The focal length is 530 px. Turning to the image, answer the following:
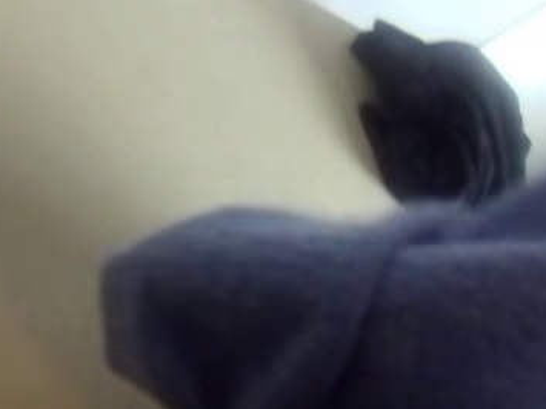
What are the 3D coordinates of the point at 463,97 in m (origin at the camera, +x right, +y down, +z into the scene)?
(0.154, -0.089, 0.406)

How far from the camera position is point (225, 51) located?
0.33 meters

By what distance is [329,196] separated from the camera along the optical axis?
1.091ft

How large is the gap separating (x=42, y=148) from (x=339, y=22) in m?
0.38

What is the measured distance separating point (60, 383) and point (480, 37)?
35.65 inches

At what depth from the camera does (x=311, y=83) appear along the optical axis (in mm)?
388

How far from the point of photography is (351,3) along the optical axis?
69.9 cm

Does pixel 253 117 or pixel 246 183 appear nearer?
pixel 246 183

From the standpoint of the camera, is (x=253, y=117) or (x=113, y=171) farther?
(x=253, y=117)

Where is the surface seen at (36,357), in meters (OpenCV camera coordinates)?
(-0.077, 0.049, 0.156)

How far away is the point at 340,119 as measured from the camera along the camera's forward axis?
1.293 feet

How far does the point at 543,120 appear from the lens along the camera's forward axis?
52.72 inches

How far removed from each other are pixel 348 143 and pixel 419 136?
0.06 m

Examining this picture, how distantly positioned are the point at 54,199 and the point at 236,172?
4.21 inches

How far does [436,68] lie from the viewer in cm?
42.5

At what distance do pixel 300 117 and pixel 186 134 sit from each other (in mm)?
110

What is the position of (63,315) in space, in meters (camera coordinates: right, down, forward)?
(-0.073, 0.038, 0.171)

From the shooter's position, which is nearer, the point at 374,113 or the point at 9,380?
the point at 9,380

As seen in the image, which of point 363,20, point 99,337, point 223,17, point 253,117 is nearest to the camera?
point 99,337

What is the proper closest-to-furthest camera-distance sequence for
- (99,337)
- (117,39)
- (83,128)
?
(99,337) < (83,128) < (117,39)

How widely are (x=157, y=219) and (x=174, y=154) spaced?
0.04 m

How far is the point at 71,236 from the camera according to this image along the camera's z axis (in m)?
0.19

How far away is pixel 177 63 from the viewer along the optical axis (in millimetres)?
285
